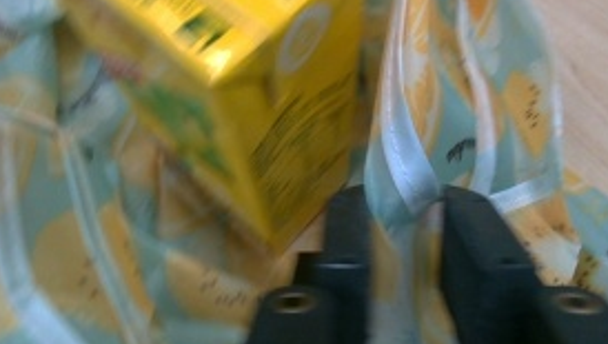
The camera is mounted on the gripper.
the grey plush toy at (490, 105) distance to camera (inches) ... Grey plush toy not visible
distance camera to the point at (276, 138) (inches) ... 4.6
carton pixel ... (227, 63)
